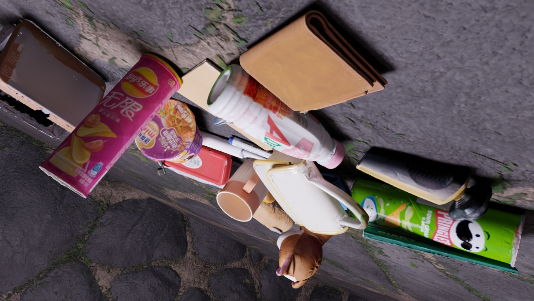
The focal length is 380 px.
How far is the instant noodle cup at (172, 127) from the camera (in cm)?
70.7
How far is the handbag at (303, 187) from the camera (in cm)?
59.9
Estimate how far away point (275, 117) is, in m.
0.467
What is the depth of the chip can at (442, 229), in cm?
57.4
